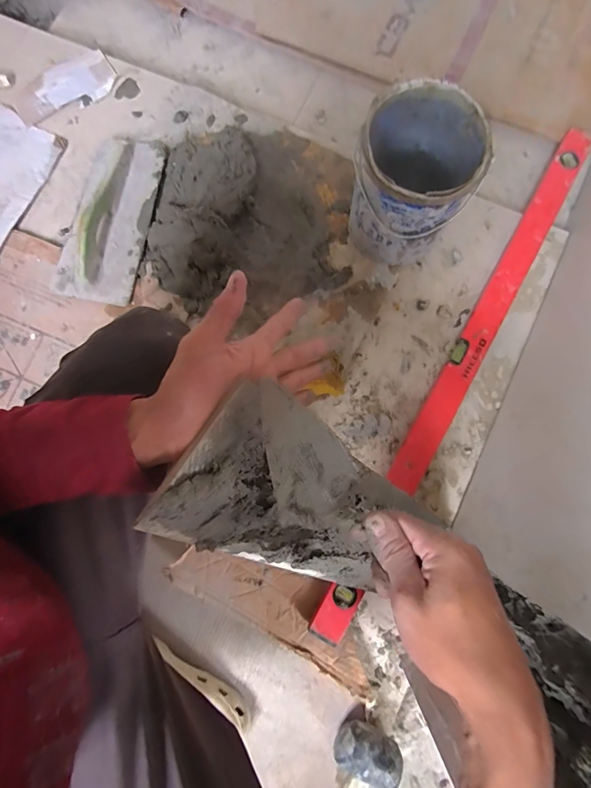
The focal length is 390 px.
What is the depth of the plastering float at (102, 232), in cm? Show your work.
Opposite edges: (131, 139), (89, 300)
Physical size ≈ 30.0 cm
Size in the image = √((131 − 89)² + (300 − 139)²) = 166 px
Depth = focal length × physical size ÷ size in the image = 390 × 30.0 ÷ 166 = 70.5 cm
